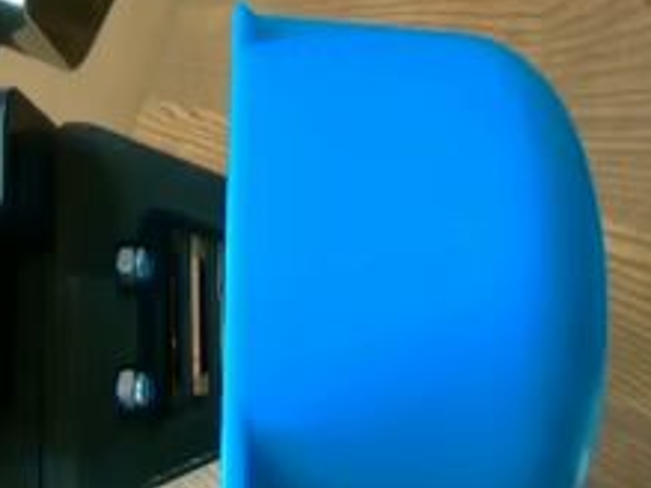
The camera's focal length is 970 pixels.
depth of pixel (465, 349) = 0.109 m.
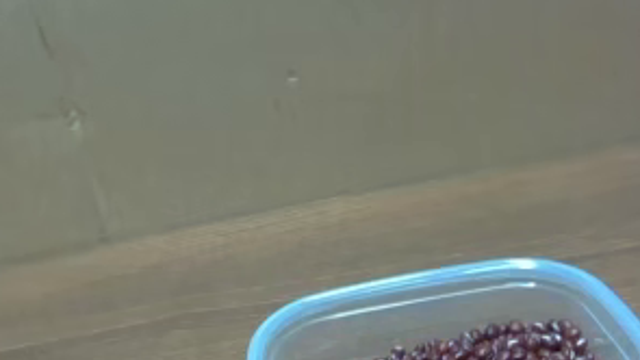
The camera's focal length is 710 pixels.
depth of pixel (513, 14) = 0.588 m.
